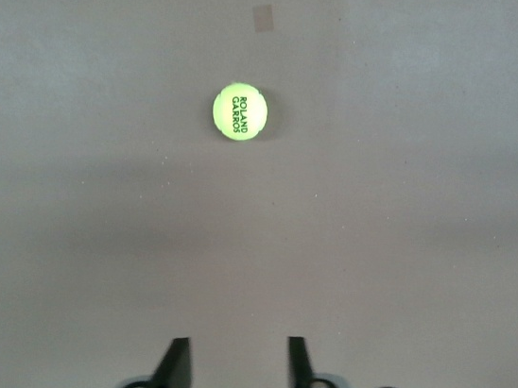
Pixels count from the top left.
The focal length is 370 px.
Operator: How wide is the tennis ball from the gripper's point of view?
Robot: 6.8 centimeters
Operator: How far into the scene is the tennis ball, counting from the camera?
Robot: 43.6 centimeters
